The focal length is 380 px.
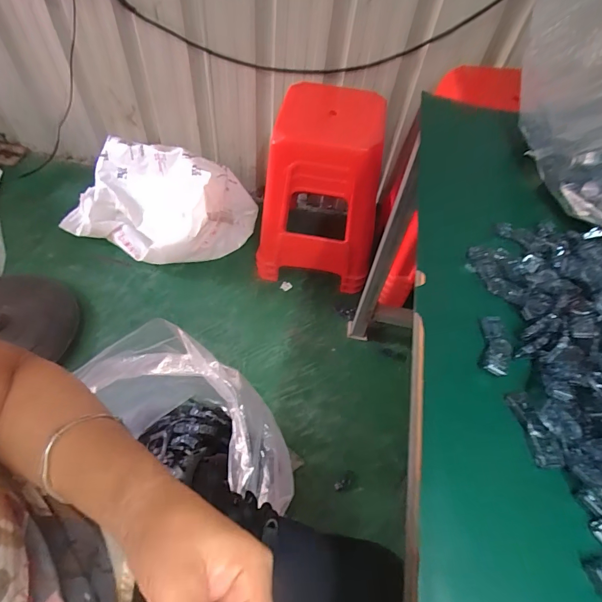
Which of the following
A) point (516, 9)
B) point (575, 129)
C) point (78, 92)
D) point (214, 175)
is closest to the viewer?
point (575, 129)

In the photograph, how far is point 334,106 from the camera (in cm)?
99.6

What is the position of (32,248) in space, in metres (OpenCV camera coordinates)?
(-0.999, -0.194, 1.400)

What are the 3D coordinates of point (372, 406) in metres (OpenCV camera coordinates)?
(0.210, 0.310, 1.108)

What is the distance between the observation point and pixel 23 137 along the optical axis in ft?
5.832

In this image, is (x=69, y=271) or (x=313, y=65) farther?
(x=69, y=271)

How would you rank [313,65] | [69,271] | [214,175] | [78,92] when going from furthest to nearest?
1. [78,92]
2. [69,271]
3. [214,175]
4. [313,65]

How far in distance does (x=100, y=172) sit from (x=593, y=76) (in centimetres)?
158.2

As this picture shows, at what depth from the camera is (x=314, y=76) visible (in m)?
1.193

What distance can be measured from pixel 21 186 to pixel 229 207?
0.922 m

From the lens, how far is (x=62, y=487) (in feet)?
0.845

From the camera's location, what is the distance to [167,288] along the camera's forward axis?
1322 millimetres

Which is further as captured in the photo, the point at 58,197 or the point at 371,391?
the point at 58,197

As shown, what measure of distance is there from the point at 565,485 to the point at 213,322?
106.0 centimetres

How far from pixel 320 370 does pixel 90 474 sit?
3.072ft

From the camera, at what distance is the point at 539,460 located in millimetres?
290

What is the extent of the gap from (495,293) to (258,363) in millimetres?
848

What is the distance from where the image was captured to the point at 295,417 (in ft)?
3.472

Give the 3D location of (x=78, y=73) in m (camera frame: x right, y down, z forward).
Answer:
(-0.890, -0.910, 1.504)

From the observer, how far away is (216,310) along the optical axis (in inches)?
49.54

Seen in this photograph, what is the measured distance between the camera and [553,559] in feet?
0.867

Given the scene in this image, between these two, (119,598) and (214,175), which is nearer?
(119,598)

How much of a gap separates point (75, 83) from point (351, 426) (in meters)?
1.706
